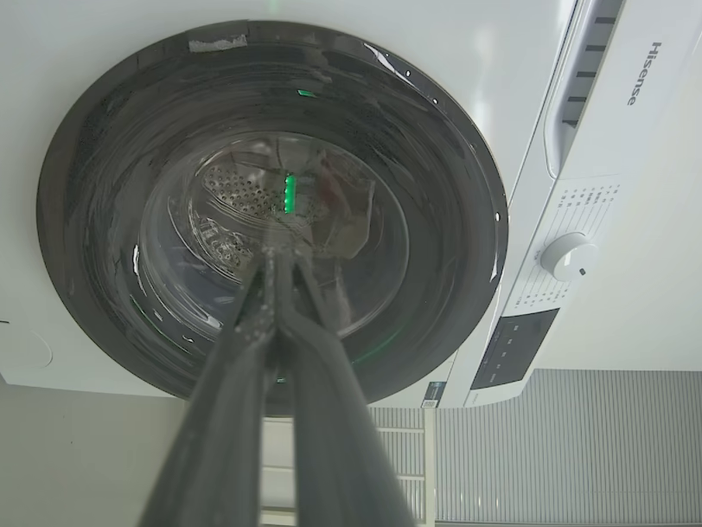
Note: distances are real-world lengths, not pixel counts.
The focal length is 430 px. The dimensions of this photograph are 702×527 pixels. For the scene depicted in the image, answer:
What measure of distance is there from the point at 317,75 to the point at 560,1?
0.210m

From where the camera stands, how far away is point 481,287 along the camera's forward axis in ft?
1.631

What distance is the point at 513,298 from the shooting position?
59.7 cm

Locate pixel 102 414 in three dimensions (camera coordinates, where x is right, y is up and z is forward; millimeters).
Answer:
(-640, -393, 1049)

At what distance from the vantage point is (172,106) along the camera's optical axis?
1.177 feet

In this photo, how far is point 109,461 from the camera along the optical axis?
1085 millimetres

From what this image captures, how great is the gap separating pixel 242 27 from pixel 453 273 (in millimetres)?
324

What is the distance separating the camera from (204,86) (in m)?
0.349

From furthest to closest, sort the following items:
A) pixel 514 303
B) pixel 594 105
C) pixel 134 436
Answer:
pixel 134 436 > pixel 514 303 > pixel 594 105

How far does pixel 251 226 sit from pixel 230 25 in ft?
0.786

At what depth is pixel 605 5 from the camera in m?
0.376

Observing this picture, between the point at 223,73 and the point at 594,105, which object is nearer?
the point at 223,73

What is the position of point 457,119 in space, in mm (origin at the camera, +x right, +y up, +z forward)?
(94, 128, 384)

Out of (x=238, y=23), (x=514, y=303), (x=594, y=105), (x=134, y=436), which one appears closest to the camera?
(x=238, y=23)

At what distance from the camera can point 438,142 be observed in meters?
0.391

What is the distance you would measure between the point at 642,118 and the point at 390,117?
26.9 cm

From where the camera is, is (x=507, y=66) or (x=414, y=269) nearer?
(x=507, y=66)

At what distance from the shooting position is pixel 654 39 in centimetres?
40.5

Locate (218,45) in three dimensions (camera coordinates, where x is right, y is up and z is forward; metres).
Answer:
(-0.108, 0.180, 0.328)

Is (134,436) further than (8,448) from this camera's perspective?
Yes

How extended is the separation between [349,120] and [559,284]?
0.381 m

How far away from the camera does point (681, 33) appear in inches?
15.96

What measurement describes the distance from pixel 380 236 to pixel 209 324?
257mm
